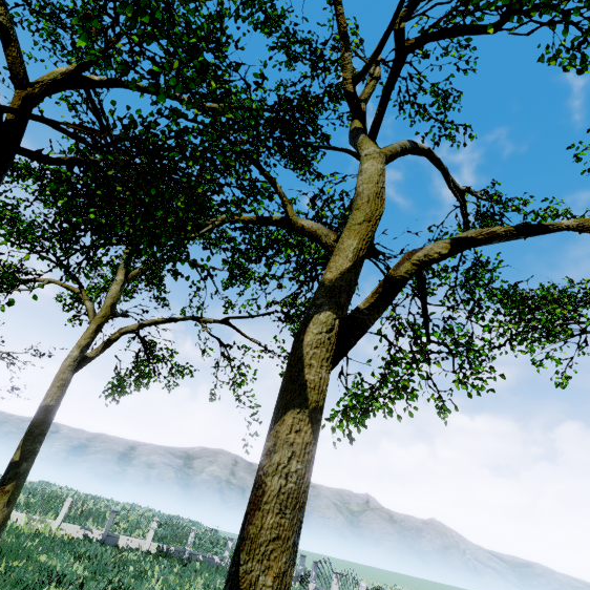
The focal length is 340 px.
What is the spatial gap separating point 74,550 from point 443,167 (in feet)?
95.1

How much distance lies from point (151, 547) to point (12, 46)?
29765 mm

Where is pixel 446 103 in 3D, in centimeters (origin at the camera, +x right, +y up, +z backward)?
(674, 851, -1449)

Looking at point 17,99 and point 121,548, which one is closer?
point 17,99

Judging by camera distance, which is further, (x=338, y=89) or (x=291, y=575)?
(x=338, y=89)

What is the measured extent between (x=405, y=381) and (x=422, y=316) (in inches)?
95.0

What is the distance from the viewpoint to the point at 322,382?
17.0ft

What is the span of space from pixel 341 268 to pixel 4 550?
22.7 meters

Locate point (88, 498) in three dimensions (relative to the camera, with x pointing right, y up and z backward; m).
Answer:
(-27.03, -26.54, -45.43)

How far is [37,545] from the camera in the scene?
18072mm

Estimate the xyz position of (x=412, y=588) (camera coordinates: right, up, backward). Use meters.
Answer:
(16.59, -41.25, -49.16)

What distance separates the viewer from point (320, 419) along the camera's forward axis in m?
5.05

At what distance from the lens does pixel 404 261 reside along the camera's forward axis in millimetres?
6635

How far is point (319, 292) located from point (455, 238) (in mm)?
3222

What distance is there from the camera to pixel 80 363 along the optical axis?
2016 cm

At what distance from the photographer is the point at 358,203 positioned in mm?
6921

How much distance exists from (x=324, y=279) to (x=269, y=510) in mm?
3524

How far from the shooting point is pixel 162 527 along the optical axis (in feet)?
120

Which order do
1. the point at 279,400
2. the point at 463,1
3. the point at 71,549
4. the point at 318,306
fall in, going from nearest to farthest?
the point at 279,400 → the point at 318,306 → the point at 463,1 → the point at 71,549

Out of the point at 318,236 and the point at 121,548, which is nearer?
the point at 318,236

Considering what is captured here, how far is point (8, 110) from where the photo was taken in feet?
22.9

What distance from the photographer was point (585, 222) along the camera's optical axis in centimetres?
713

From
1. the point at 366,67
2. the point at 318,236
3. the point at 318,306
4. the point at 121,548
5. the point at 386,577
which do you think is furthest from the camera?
the point at 386,577
